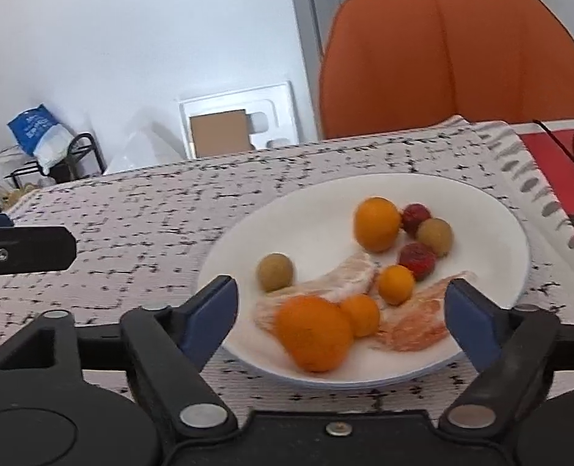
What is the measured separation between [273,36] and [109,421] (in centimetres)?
174.0

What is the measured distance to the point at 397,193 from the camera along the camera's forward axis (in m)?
0.342

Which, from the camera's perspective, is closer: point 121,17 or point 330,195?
point 330,195

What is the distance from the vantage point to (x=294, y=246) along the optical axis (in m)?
0.341

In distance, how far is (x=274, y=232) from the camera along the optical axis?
0.343m

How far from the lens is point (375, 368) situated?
0.768ft

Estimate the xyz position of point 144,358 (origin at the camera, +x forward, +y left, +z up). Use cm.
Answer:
(7.6, 2.5, -2.3)

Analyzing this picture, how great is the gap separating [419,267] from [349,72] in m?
0.498

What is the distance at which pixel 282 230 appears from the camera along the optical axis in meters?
0.345

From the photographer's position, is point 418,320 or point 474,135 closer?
point 418,320

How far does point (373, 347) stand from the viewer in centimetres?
24.9

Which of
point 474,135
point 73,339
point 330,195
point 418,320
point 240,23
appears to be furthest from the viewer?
point 240,23

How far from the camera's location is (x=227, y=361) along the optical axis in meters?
0.273

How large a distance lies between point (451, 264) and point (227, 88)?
5.314ft

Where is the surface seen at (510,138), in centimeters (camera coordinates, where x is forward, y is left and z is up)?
(41.9, -22.7, 9.3)

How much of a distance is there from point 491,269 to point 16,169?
2222mm

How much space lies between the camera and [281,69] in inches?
66.36

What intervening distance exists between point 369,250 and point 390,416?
0.891 feet

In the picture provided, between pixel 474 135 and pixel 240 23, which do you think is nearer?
pixel 474 135

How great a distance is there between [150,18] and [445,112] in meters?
1.387

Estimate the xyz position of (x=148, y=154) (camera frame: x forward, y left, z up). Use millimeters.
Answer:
(1723, 550, 294)

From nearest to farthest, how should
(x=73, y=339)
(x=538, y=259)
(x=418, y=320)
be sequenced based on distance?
(x=73, y=339) < (x=418, y=320) < (x=538, y=259)

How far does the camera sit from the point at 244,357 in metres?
0.223
